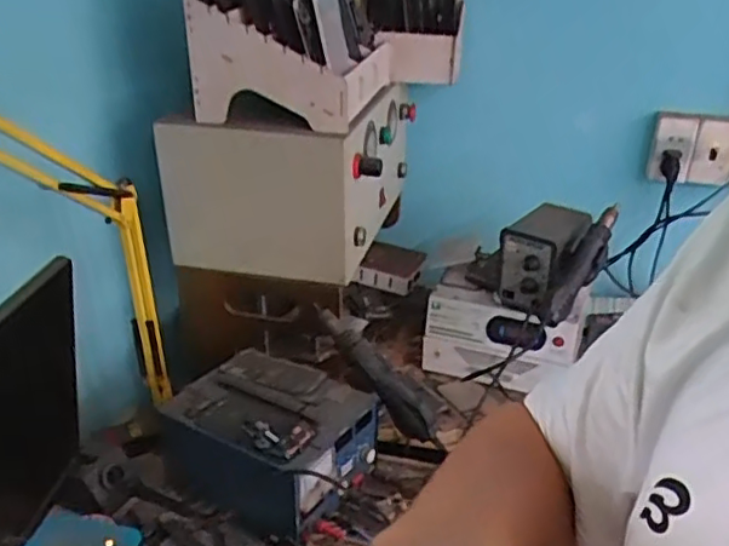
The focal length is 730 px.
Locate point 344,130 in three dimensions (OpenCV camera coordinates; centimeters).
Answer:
(-2.7, -20.1, 103.9)

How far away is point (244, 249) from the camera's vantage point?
138.8 cm

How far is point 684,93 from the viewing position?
141.7 centimetres

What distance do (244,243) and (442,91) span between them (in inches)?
18.02

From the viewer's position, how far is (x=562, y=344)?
3.711 ft

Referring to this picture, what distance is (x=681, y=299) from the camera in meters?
0.291

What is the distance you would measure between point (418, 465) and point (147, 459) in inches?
15.47

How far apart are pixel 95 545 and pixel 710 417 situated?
376mm

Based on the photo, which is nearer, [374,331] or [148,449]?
[148,449]

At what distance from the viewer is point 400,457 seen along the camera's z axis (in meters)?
1.045

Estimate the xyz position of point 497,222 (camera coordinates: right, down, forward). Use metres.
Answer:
(0.283, -0.108, 1.543)

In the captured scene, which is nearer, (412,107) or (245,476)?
(245,476)

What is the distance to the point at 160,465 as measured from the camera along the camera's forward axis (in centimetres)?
101.2

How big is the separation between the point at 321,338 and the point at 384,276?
240 mm

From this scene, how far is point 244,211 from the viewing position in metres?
1.240

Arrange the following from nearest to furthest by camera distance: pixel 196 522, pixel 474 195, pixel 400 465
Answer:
pixel 196 522 < pixel 400 465 < pixel 474 195

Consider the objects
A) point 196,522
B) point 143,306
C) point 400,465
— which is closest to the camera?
point 196,522

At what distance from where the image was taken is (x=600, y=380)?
0.375 m

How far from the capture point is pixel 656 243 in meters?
1.312

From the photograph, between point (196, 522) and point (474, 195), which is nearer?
point (196, 522)

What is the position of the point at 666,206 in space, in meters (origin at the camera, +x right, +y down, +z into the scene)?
(0.546, -0.121, 1.293)

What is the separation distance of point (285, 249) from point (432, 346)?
395 mm

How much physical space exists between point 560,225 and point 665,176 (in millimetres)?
313
